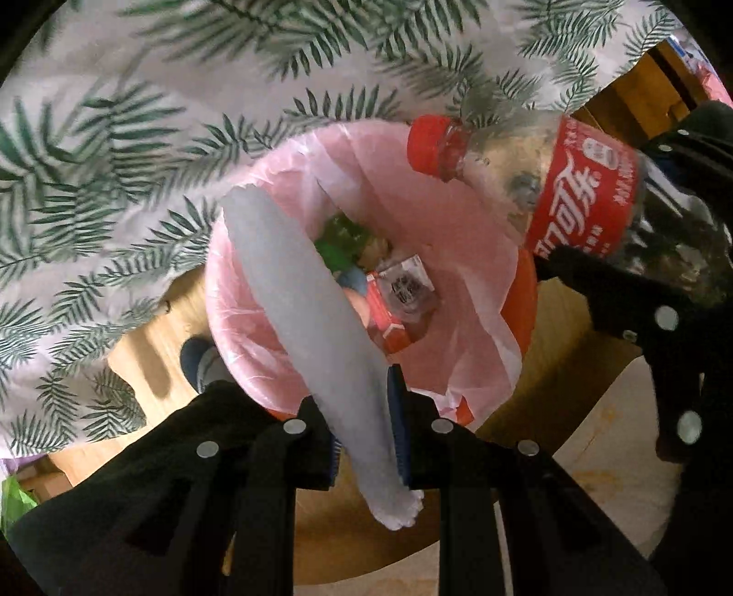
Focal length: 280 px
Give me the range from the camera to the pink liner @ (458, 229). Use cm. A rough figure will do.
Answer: 30 cm.
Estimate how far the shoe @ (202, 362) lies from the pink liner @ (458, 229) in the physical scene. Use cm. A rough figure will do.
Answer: 45 cm.
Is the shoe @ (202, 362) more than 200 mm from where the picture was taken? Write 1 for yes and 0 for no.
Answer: 1
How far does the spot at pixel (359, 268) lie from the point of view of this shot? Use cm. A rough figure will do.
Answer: 45 cm.
